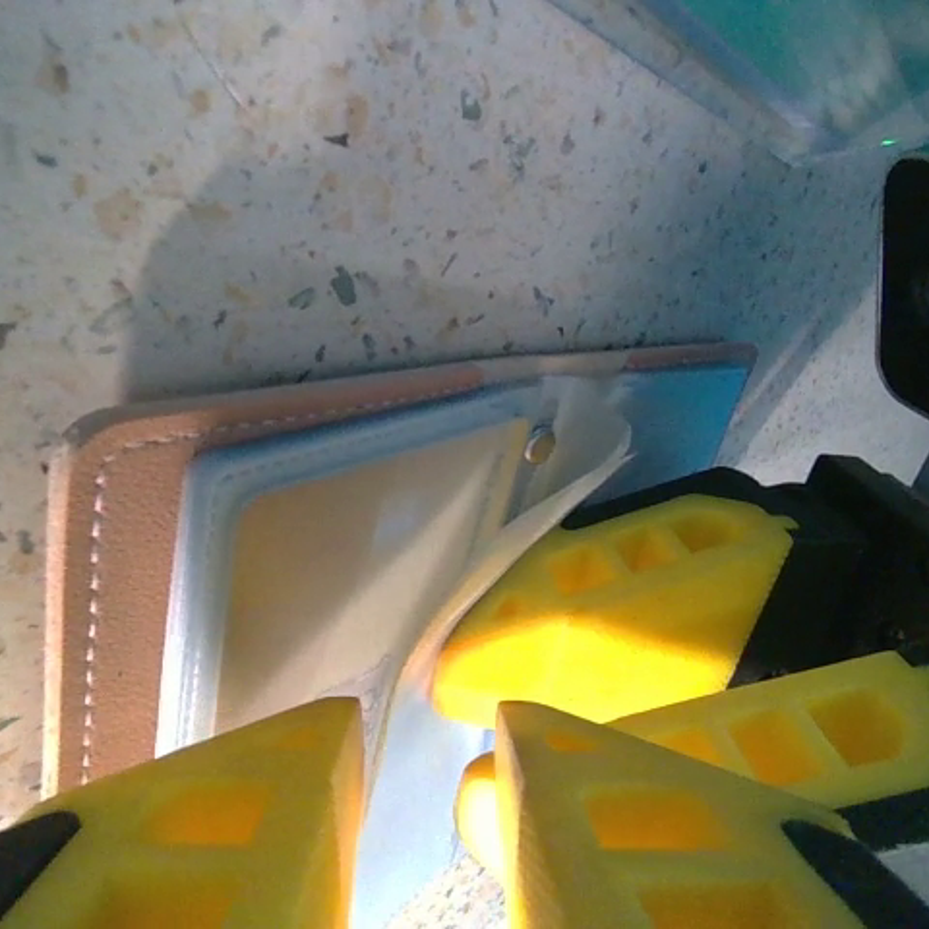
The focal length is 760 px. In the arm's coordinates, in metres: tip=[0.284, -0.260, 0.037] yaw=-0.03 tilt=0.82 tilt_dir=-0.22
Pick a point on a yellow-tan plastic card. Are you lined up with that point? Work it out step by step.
Yellow-tan plastic card: at (341, 581)
Going straight down, the gripper lands at: (329, 656)
Gap right in the picture ≈ 0.004 m
Gap up in the picture ≈ 0.012 m
Picture right, in the arm's axes = (cos(yaw), sin(yaw)) = (cos(-0.03), sin(-0.03)) = (1.000, -0.030)
Picture up, in the arm's axes = (-sin(yaw), cos(yaw)) = (0.030, 1.000)
Move = gap right × picture right + gap up × picture up = 0.004 × (1.000, -0.030) + 0.012 × (0.030, 1.000) = (0.004, 0.012) m
Target = tip + move = (0.284, -0.260) + (0.004, 0.012) = (0.288, -0.248) m
Length of the move = √(0.004² + 0.012²) = 0.013 m
Lined up (within 0.02 m)? 0.013 < 0.02, so yes
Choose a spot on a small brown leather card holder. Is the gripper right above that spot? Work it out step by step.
Small brown leather card holder: at (111, 581)
Going straight down, the gripper lands at: (329, 656)
Gap right in the picture ≈ -0.023 m
Gap up in the picture ≈ 0.027 m
Picture right, in the arm's axes = (cos(yaw), sin(yaw)) = (cos(-0.03), sin(-0.03)) = (1.000, -0.030)
Picture up, in the arm's axes = (-sin(yaw), cos(yaw)) = (0.030, 1.000)
Move = gap right × picture right + gap up × picture up = -0.023 × (1.000, -0.030) + 0.027 × (0.030, 1.000) = (-0.022, 0.028) m
Target = tip + move = (0.284, -0.260) + (-0.022, 0.028) = (0.262, -0.232) m
Length of the move = √((-0.022)² + 0.028²) = 0.036 m
Lined up (within 0.02 m)? 0.036 ≥ 0.02, so no
